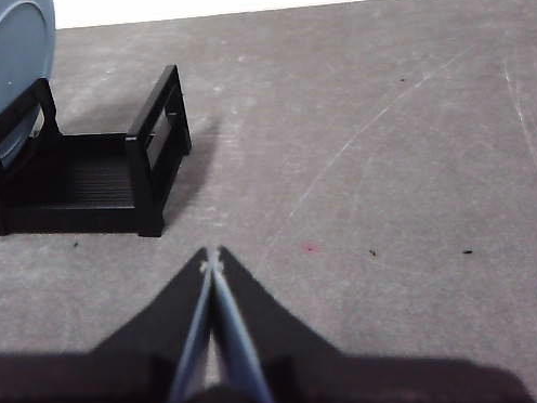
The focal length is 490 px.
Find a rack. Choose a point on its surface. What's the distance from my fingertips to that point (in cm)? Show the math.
Where the fingertips would meet: pixel (212, 259), depth ≈ 13.4 cm
Rack: pixel (68, 182), depth ≈ 39.9 cm
Ahead = object depth - fingertip depth = 39.9 - 13.4 = 26.5 cm
Right of the fingertips ≈ -11.8 cm
Down from the fingertips ≈ -1.2 cm
Distance = √(ahead² + right² + down²) = √(26.5² + (-11.8)² + (-1.2)²) = 29.0 cm
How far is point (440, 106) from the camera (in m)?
0.432
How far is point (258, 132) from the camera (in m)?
0.438
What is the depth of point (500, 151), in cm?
36.5
